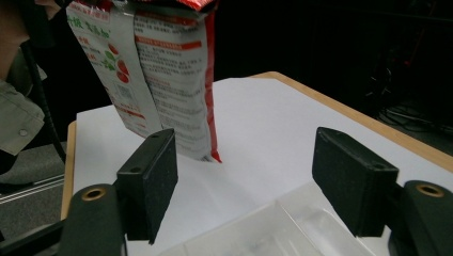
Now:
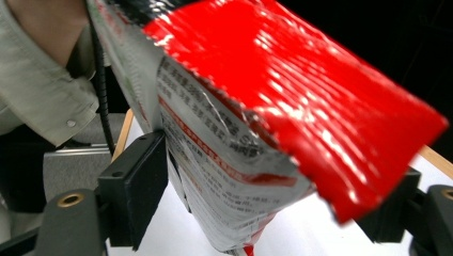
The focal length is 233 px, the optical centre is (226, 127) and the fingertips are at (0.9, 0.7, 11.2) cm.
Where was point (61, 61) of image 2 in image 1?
[3, 77]
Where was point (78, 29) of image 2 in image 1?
[17, 46]
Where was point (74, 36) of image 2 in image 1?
[13, 54]
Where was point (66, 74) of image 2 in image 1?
[12, 87]
